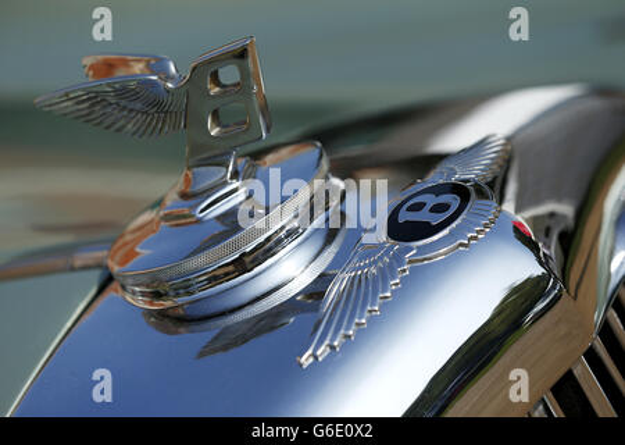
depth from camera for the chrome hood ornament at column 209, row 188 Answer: 15.4 inches
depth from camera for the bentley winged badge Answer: 14.5 inches
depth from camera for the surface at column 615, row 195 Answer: 16.0 inches
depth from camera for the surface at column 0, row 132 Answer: 19.1 inches
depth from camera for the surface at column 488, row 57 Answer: 18.8 inches
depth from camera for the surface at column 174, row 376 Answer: 13.9 inches
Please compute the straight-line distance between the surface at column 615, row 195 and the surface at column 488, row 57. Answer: 4.0 inches
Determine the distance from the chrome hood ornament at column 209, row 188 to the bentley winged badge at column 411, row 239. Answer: 3.1 inches
